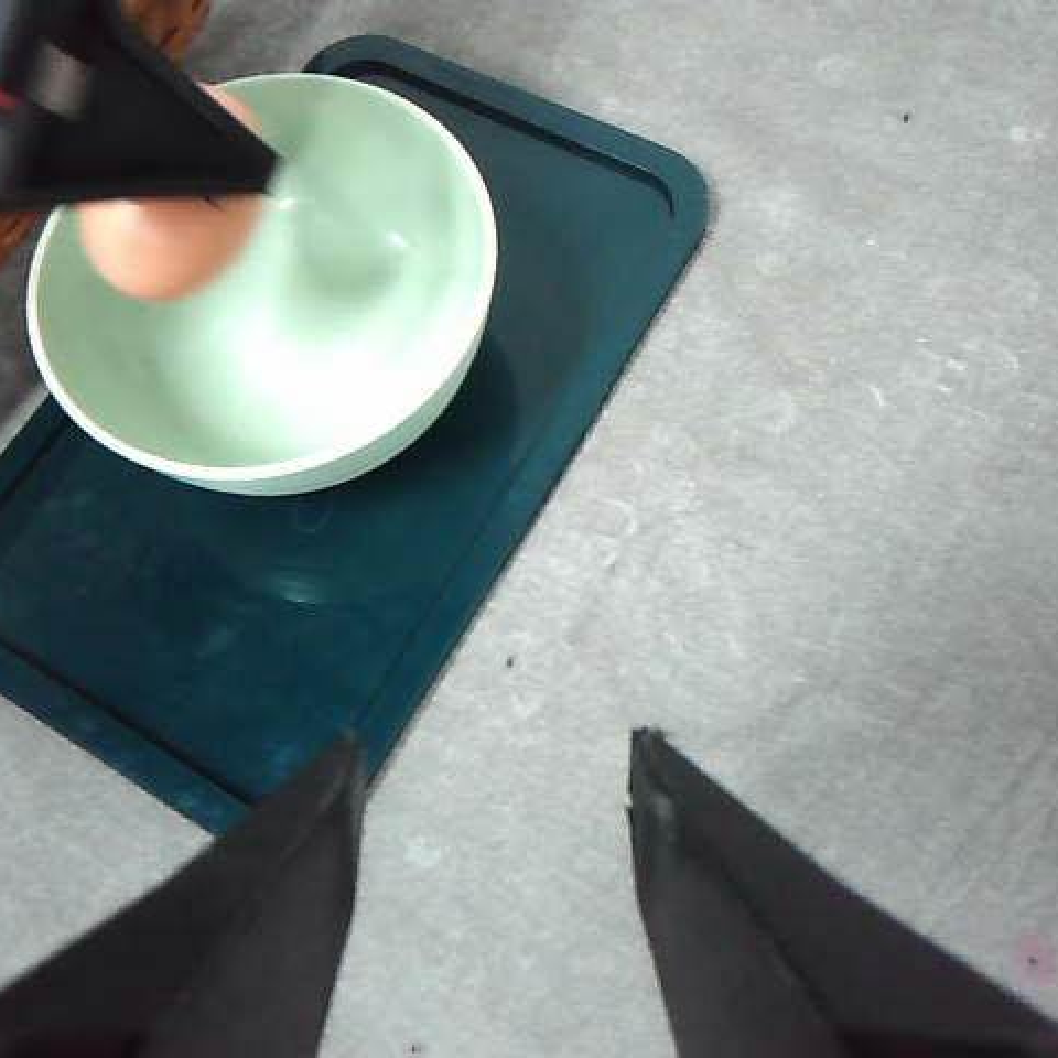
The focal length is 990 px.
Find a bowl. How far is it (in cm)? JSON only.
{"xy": [281, 380], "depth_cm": 33.0}
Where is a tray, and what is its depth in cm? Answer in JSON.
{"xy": [197, 633], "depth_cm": 30.8}
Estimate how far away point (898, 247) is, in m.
0.337
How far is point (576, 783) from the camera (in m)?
0.287
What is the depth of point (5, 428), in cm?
34.3
